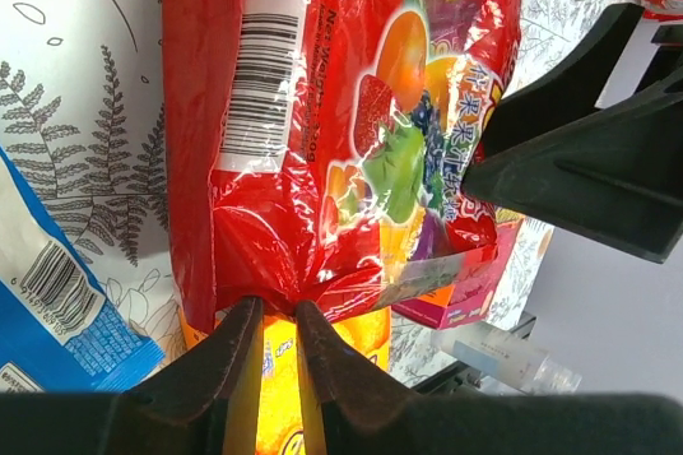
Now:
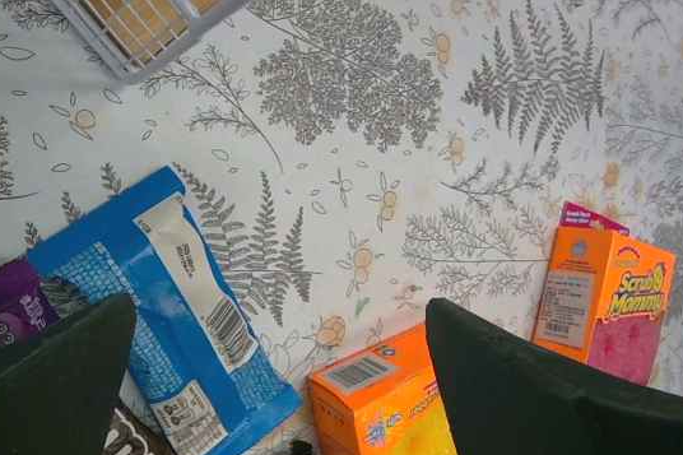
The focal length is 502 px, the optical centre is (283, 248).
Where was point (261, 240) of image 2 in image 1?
[105, 151]
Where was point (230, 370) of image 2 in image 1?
[64, 340]
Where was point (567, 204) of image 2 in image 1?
hidden
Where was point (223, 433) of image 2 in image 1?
hidden
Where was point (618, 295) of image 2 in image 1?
hidden
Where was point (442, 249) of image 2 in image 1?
hidden
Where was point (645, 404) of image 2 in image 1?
on the gripper
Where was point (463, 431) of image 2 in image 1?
on the gripper
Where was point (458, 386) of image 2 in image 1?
on the gripper
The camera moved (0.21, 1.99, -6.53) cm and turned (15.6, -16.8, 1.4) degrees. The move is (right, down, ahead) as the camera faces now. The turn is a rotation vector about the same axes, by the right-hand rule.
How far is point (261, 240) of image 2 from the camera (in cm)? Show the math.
Same point in image 1: (105, 151)
Lens distortion: small
Corrected for the turn = (105, 151) rotated by (-15.6, 16.8, -1.4) degrees = (261, 294)
Disparity in y = 294 - 240 = 54 px
Pixels from centre = 294 - 248 = 46 px
Depth = (focal length * move down - pixels from centre * move ahead) / disparity = (502 * 1.99 - 46 * (-6.53)) / 54 = (998.98 - (-300.38)) / 54 = 1299.36 / 54 = 24.1 cm
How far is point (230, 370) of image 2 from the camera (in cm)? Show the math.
Same point in image 1: (64, 340)
Lens distortion: small
Corrected for the turn = (64, 340) rotated by (-15.6, 16.8, -1.4) degrees = (217, 483)
Disparity in y = 483 - 370 = 113 px
Pixels from centre = 483 - 248 = 235 px
Depth = (focal length * move down - pixels from centre * move ahead) / disparity = (502 * 1.99 - 235 * (-6.53)) / 113 = (998.98 - (-1534.55)) / 113 = 2533.53 / 113 = 22.4 cm
